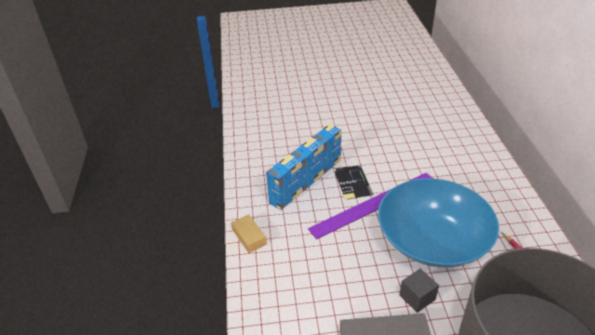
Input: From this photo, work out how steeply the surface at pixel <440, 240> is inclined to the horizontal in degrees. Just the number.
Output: 0
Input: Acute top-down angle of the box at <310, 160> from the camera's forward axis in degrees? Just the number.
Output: 42
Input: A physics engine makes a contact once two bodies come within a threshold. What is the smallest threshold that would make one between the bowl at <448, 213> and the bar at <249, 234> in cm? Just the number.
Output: 18.3
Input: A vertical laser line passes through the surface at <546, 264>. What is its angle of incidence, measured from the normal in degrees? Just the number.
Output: 90
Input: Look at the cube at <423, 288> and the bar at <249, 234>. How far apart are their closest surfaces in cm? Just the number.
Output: 22.7
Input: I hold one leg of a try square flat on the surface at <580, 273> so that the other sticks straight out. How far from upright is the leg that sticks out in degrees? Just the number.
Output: 90
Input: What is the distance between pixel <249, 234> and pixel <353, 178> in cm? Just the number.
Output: 23.8
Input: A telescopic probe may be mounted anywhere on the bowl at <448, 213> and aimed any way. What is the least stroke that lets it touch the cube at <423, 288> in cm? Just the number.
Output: 0.8
